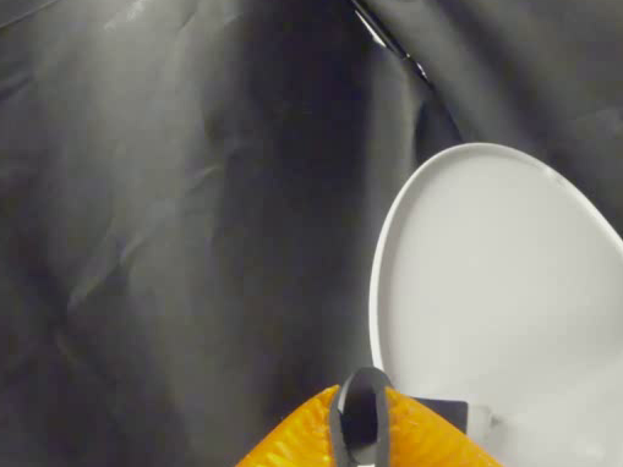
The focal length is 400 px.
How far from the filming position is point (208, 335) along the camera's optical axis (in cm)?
33.3

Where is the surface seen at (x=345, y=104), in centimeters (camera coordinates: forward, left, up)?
(38.8, -3.2, 15.3)

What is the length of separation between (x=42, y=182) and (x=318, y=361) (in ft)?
1.07

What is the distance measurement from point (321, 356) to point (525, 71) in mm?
448

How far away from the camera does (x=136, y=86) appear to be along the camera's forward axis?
1.039ft

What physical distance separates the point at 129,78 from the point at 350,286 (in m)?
0.32

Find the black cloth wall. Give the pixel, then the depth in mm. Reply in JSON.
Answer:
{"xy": [92, 171], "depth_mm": 309}

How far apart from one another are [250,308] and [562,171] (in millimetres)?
439

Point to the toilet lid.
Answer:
[514,294]

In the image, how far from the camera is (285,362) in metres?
0.36

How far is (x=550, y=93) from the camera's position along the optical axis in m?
0.40

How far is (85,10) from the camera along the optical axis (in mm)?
298

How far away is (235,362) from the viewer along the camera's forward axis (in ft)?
1.11

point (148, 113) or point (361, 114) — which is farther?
point (361, 114)

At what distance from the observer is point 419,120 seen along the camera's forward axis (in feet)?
1.38

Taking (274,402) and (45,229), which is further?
(274,402)

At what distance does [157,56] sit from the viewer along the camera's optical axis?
32.0cm

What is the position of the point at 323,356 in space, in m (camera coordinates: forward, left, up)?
(0.372, -0.009, -0.139)
